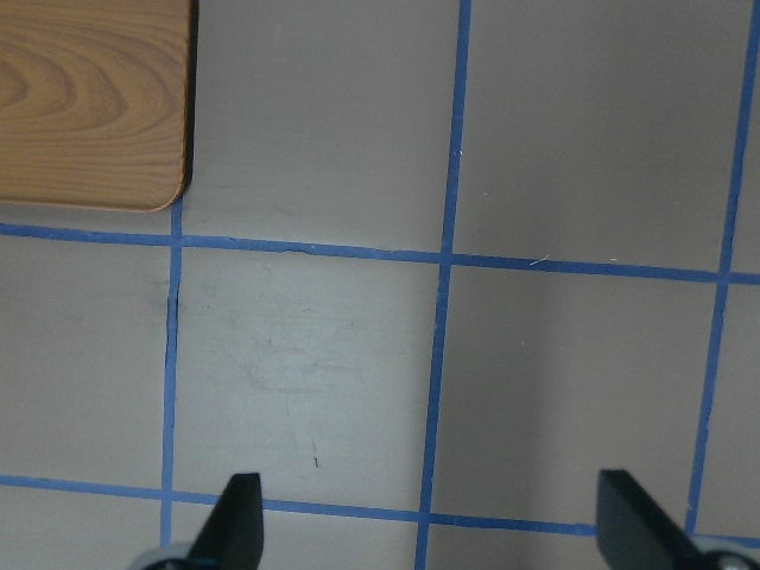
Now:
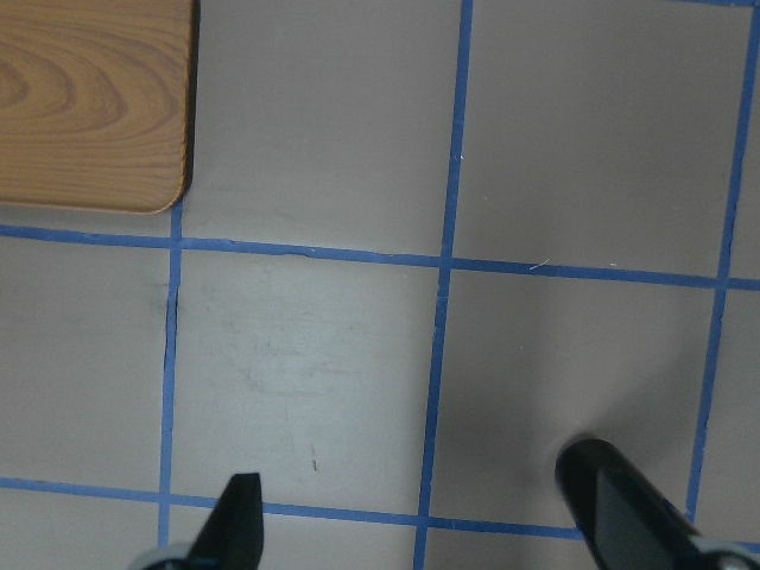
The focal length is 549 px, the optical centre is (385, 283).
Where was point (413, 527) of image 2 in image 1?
[415, 524]
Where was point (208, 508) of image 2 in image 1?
[209, 506]
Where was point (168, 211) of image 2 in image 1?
[167, 209]
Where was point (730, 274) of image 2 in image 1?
[732, 269]
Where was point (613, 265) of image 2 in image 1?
[614, 260]
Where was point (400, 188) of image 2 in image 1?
[400, 184]
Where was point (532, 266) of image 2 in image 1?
[533, 262]
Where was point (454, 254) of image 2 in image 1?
[454, 250]
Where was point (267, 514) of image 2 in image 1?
[269, 511]
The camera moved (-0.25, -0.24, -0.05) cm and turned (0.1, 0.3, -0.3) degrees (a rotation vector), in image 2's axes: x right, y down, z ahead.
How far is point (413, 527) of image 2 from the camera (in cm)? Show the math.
In image 1: (415, 524)
Lens distortion: small
With the camera's turn undone = (415, 524) rotated by (-0.1, -0.3, 0.3) degrees = (411, 525)
Shift in x = 411 - 413 = -2 px, too small to triangulate
Estimated depth ≈ 50.7 cm
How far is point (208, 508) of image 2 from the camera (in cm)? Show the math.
In image 1: (209, 506)
Lens distortion: small
With the camera's turn undone = (209, 506) rotated by (-0.1, -0.3, 0.3) degrees = (205, 507)
Shift in x = 205 - 208 = -3 px, too small to triangulate
Estimated depth ≈ 51.2 cm
